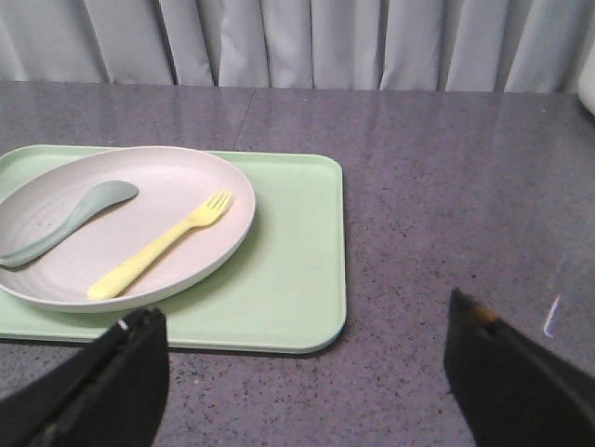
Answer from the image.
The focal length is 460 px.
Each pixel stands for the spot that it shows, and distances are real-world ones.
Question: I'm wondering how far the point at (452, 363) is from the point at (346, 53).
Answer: Looks like 64.7 centimetres.

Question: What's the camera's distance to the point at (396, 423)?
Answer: It's 27.9 centimetres away.

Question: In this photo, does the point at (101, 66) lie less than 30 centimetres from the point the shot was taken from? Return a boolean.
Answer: false

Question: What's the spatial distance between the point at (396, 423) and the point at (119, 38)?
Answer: About 65.1 centimetres, straight-line.

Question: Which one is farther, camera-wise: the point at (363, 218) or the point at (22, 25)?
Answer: The point at (22, 25) is more distant.

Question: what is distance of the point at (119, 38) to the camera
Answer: The camera is 69.1 centimetres from the point at (119, 38).

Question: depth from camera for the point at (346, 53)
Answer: About 69.5 centimetres.

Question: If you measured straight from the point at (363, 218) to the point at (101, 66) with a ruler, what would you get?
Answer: roughly 52.2 centimetres

